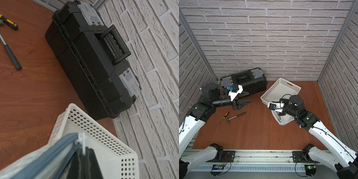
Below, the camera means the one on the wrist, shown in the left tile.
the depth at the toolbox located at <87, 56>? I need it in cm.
46.9
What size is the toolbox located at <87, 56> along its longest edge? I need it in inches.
15.4
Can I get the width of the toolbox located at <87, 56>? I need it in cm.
24.6
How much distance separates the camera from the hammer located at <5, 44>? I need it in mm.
404
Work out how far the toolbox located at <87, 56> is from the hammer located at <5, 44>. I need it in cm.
25.6
